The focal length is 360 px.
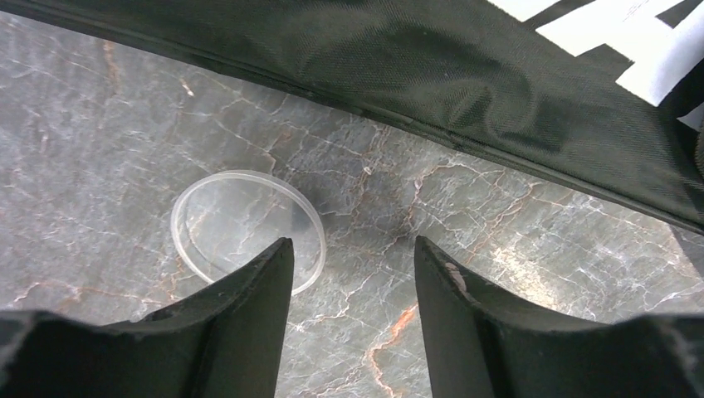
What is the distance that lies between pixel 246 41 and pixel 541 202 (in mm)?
121

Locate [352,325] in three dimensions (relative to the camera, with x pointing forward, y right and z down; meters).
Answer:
(0.186, -0.003, 0.065)

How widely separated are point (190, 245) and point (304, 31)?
0.114 metres

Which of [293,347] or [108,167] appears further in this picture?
[293,347]

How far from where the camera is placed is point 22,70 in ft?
0.424

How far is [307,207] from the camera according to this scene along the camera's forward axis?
0.151 meters

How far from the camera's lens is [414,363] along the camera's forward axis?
19.8 cm

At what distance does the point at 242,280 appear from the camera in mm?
96

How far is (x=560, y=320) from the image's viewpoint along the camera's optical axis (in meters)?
0.066

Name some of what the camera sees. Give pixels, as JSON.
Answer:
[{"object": "clear round lid", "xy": [246, 228]}]

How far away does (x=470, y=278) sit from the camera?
98 mm

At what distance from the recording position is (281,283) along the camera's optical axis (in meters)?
0.121

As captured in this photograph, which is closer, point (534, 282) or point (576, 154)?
point (576, 154)

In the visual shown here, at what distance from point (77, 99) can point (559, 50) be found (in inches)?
6.64

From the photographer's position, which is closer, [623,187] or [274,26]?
[274,26]

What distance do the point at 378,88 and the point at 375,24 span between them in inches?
0.70

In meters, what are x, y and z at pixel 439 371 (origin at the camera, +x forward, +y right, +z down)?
(0.102, 0.023, 0.049)

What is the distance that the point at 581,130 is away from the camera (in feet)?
0.381
